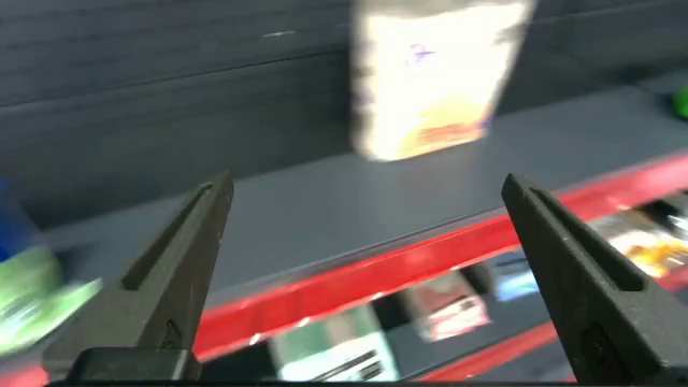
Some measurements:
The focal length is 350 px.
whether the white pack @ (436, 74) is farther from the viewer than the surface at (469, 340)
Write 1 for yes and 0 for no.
0
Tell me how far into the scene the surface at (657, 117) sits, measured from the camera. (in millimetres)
442 millimetres
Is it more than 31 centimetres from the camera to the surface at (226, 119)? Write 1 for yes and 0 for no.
1
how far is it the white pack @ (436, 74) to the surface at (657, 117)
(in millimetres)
330 millimetres
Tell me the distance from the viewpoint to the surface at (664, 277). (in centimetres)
76.0 centimetres
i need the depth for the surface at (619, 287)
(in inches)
3.2 inches
